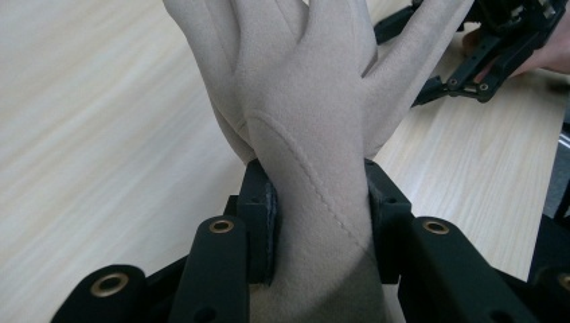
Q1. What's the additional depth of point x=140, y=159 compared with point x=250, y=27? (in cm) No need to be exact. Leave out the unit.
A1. 13

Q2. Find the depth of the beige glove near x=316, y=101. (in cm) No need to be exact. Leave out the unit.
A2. 8

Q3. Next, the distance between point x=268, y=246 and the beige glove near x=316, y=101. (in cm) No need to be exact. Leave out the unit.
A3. 4

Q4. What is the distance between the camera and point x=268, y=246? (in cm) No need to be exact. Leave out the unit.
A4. 8

